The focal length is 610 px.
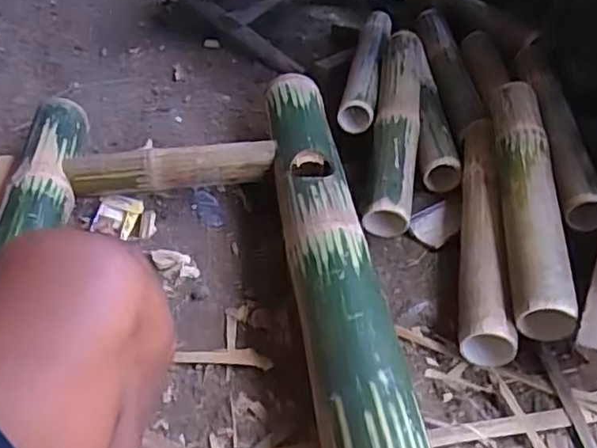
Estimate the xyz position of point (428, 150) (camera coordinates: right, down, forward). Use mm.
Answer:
(231, -131, 1102)

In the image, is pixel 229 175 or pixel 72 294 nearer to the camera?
pixel 72 294

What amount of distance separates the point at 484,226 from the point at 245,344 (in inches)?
15.92

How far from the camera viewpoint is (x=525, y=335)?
0.793 metres

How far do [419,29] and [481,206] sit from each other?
71.5 cm

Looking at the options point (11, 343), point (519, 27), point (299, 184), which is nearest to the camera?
point (11, 343)

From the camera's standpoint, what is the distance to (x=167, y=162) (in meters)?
0.973

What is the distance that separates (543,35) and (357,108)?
485mm

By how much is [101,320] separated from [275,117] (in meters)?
0.826

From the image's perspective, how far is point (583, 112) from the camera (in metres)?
1.108

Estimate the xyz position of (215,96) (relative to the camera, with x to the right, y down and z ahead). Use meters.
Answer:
(-0.187, -0.285, 1.356)

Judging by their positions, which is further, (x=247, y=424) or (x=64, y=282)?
(x=247, y=424)

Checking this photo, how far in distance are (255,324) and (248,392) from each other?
11.2cm

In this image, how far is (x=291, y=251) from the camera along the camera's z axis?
820 millimetres

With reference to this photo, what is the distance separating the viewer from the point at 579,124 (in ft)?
3.702

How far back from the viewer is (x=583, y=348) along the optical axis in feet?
2.297

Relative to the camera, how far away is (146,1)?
1.976 metres

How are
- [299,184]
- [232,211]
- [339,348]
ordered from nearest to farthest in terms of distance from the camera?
1. [339,348]
2. [299,184]
3. [232,211]

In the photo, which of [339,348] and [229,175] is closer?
[339,348]

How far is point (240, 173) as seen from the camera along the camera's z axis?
1000 mm

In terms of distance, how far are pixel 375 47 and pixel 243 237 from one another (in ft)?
2.136

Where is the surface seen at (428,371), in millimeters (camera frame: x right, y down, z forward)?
(167, 190, 807)

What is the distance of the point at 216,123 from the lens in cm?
125.1
